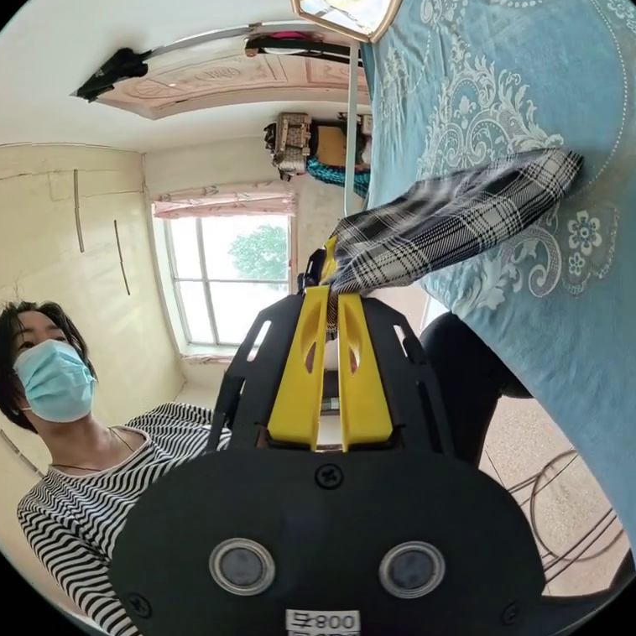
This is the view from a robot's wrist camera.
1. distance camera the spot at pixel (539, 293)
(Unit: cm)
14.2 centimetres
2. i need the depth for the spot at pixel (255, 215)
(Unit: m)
2.309 metres
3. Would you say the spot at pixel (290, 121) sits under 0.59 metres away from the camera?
no
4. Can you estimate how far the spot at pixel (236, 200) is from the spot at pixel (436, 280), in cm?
248.5 centimetres
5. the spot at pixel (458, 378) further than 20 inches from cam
no
